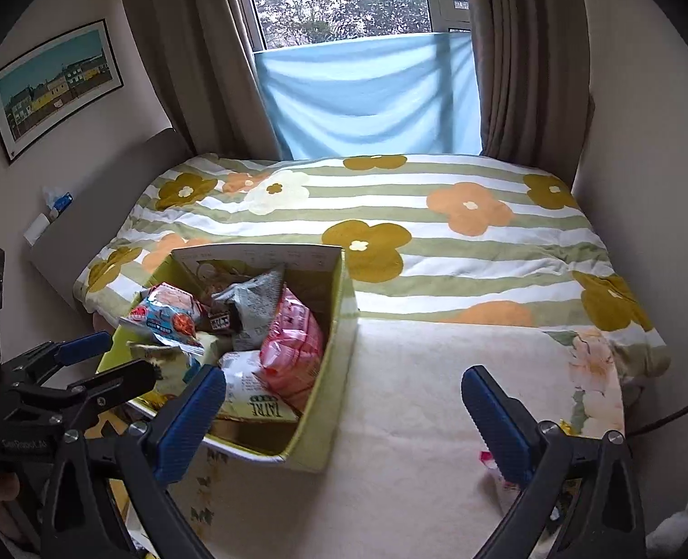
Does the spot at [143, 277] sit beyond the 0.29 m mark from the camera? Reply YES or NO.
YES

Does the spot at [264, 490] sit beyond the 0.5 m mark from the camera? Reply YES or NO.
NO

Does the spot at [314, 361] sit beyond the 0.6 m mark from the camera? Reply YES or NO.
NO

